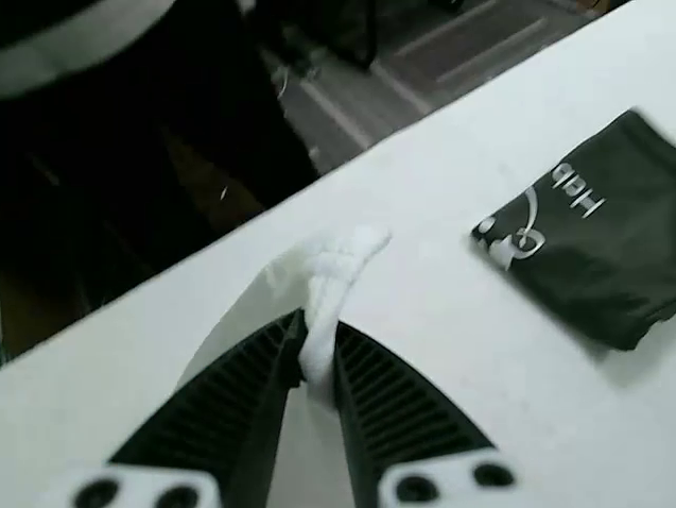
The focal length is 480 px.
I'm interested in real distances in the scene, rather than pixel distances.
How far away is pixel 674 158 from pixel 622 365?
187mm

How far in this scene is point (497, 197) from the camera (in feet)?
1.46

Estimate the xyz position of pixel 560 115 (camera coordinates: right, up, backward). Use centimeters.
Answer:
(22.6, 14.1, -48.9)

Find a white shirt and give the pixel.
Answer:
(341, 259)

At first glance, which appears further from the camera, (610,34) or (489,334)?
(610,34)

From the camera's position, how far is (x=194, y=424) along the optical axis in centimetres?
8.8

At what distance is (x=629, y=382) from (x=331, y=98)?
152.4 centimetres

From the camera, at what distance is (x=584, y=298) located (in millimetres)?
352

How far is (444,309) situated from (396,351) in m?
0.05

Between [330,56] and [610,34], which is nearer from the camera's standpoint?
[610,34]

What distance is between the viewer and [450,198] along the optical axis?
17.95 inches

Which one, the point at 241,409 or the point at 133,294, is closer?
the point at 241,409

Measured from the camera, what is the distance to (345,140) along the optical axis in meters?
1.56

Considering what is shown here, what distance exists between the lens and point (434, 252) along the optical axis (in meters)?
0.43

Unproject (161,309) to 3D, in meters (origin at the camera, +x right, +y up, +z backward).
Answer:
(-0.166, -0.053, -0.454)

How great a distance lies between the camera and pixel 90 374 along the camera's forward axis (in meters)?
0.43

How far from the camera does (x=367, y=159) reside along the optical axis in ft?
1.67

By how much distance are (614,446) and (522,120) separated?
32.0 centimetres
